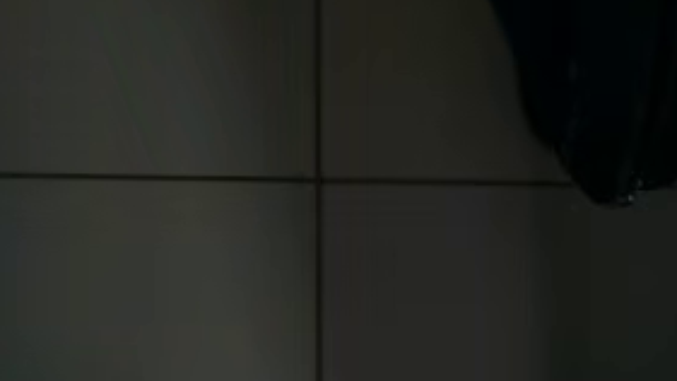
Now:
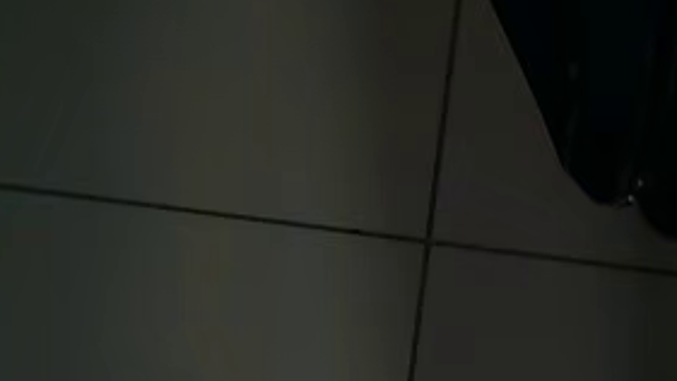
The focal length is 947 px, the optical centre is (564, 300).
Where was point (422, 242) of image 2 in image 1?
[312, 181]
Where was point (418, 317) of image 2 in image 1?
[317, 258]
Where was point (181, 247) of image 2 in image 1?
[58, 216]
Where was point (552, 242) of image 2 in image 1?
[445, 166]
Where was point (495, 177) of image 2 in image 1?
[378, 106]
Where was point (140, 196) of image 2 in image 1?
[6, 168]
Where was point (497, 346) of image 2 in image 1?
[402, 277]
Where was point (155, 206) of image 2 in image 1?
[23, 176]
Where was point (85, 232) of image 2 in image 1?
out of view
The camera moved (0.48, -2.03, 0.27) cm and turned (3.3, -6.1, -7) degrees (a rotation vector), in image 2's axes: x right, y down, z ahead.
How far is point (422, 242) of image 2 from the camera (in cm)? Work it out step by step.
Match in image 1: (312, 181)
Lens distortion: small
Without the rotation = (312, 181) rotated by (-3.3, 6.1, 7) degrees = (431, 215)
Disparity in y = 215 − 242 = -27 px
Pixels from centre = 215 − 300 = -85 px
Depth = (focal length × move down − pixels from centre × move ahead) / disparity = (947 × (-2.03) − (-85) × 0.27) / (-27) = (-1922.41 − (-22.95)) / (-27) = -1899.46 / (-27) = 70.4 cm
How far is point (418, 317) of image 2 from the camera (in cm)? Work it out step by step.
Match in image 1: (317, 258)
Lens distortion: small
Without the rotation = (317, 258) rotated by (-3.3, 6.1, 7) degrees = (426, 290)
Disparity in y = 290 − 317 = -27 px
Pixels from centre = 290 − 300 = -10 px
Depth = (focal length × move down − pixels from centre × move ahead) / disparity = (947 × (-2.03) − (-10) × 0.27) / (-27) = (-1922.41 − (-2.7)) / (-27) = -1919.71 / (-27) = 71.1 cm
